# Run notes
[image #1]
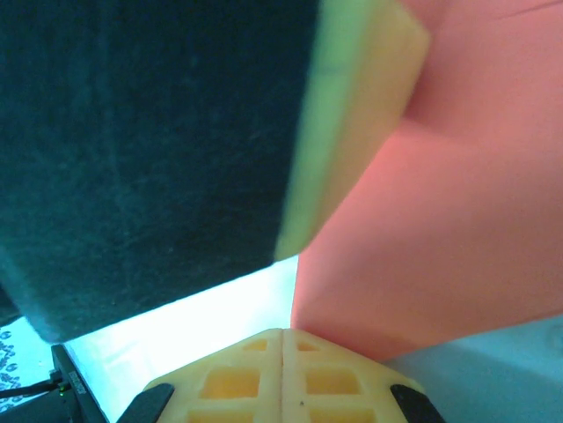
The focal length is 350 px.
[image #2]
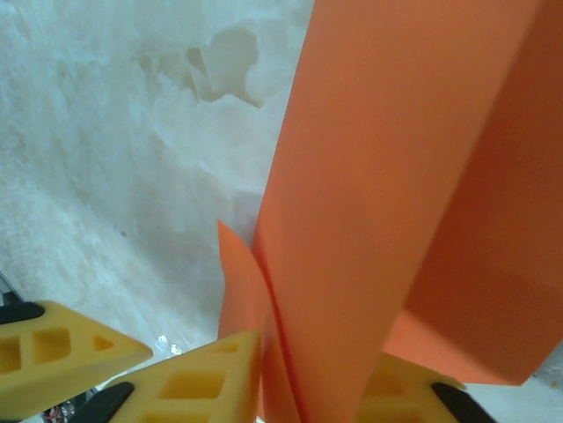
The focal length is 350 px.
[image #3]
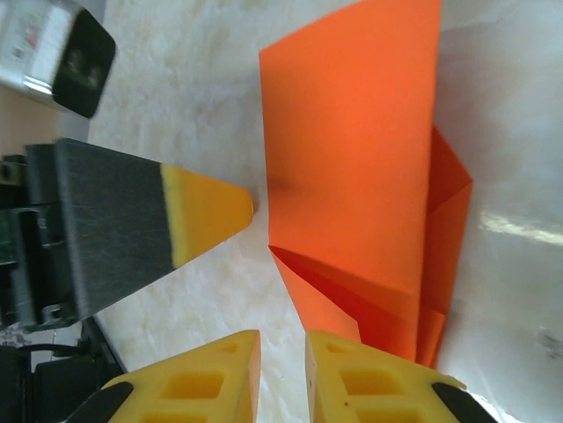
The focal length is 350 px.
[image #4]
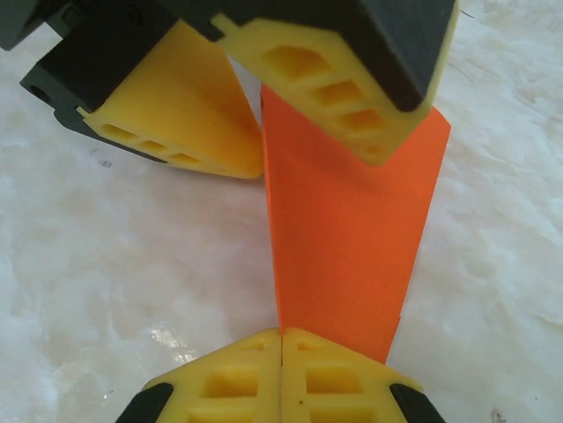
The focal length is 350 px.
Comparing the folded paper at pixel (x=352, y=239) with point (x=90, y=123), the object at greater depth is the folded paper at pixel (x=352, y=239).
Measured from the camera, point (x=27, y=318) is 4.5 inches away.
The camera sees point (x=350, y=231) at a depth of 5.4 inches.
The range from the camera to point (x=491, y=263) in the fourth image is 5.7 inches.
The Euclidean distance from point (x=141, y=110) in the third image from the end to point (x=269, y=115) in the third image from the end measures 3.2 inches.
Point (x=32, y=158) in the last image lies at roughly 5.8 inches from the camera.
